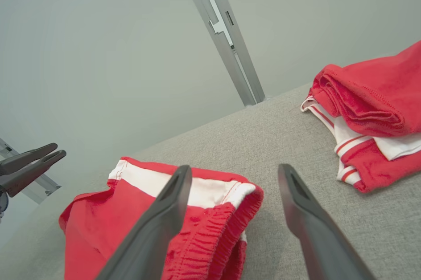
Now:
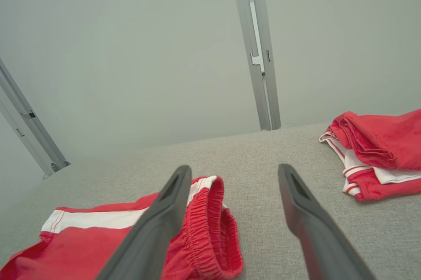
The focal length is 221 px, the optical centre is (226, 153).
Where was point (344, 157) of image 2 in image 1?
[333, 127]
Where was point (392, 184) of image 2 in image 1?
[405, 158]
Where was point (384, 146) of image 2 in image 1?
[384, 105]
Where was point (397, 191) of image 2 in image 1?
[412, 168]
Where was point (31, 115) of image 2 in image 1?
[8, 149]
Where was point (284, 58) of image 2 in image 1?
[249, 16]
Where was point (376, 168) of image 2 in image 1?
[377, 139]
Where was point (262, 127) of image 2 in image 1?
[244, 103]
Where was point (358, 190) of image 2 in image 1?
[357, 176]
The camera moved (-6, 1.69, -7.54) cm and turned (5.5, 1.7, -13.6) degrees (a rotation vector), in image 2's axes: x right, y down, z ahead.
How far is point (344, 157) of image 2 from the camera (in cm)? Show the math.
Match in image 1: (333, 127)
Lens distortion: small
Corrected for the turn = (333, 127) rotated by (-5.5, -1.7, 13.6) degrees = (326, 173)
Parallax in x = 326 - 344 = -18 px
Pixels from centre = 326 - 226 = 100 px
Depth = (focal length × move right - pixels from centre × move ahead) / parallax = (221 × (-6) - 100 × (-7.54)) / (-18) = (-1326 - (-754)) / (-18) = -572 / (-18) = 31.8 cm
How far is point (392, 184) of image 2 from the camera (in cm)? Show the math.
Match in image 1: (405, 158)
Lens distortion: small
Corrected for the turn = (405, 158) rotated by (-5.5, -1.7, 13.6) degrees = (389, 220)
Parallax in y = 220 - 184 = 36 px
Pixels from centre = 220 - 153 = 67 px
Depth = (focal length × move down - pixels from centre × move ahead) / parallax = (221 × 1.69 - 67 × (-7.54)) / 36 = (373.49 - (-505.18)) / 36 = 878.67 / 36 = 24.4 cm
